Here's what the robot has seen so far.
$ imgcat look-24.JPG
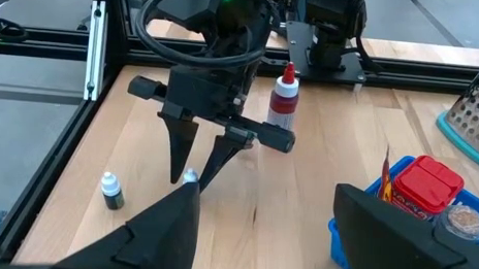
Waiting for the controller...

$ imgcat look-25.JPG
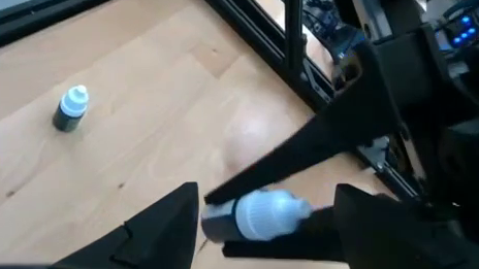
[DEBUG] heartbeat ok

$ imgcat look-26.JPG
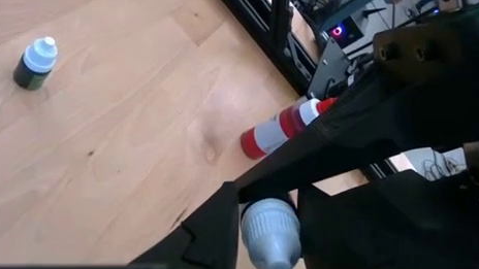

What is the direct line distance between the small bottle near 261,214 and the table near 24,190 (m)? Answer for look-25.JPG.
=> 0.197 m
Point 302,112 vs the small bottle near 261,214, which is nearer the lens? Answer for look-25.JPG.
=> the small bottle near 261,214
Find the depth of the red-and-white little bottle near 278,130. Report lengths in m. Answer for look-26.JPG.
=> 0.328 m
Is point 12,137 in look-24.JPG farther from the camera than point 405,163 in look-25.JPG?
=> yep
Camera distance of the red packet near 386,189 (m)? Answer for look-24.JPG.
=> 0.312 m
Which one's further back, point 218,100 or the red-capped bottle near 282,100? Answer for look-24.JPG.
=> the red-capped bottle near 282,100
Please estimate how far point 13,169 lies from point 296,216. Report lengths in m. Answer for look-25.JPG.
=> 0.216 m
